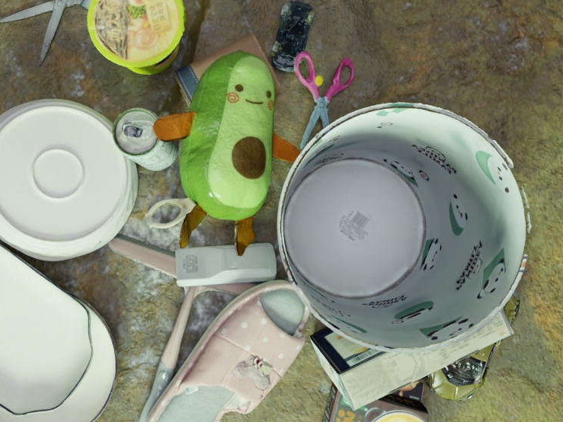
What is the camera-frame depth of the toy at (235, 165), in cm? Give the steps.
Edge pixels: (239, 50), (239, 255)
True size parallel to the image plane ≈ 23.7 cm
Apparent size = 255 − 50 = 205 px
Focal length ≈ 700 px
Depth = focal length × true size ÷ apparent size = 700 × 23.7 ÷ 205 = 80.9 cm
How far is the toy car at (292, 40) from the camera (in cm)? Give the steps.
Edge pixels: (300, 1), (283, 71)
True size parallel to the image plane ≈ 9.2 cm
Apparent size = √((300 − 283)² + (71 − 1)²) = 72 px
Depth = focal length × true size ÷ apparent size = 700 × 9.2 ÷ 72 = 89.4 cm
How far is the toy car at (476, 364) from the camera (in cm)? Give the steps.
Edge pixels: (427, 385), (519, 296)
True size parallel to the image plane ≈ 15.6 cm
Apparent size = √((519 − 427)² + (385 − 296)²) = 128 px
Depth = focal length × true size ÷ apparent size = 700 × 15.6 ÷ 128 = 85.3 cm
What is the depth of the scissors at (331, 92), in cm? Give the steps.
Edge pixels: (298, 53), (305, 146)
True size parallel to the image plane ≈ 11.7 cm
Apparent size = √((305 − 298)² + (146 − 53)²) = 93 px
Depth = focal length × true size ÷ apparent size = 700 × 11.7 ÷ 93 = 88.1 cm
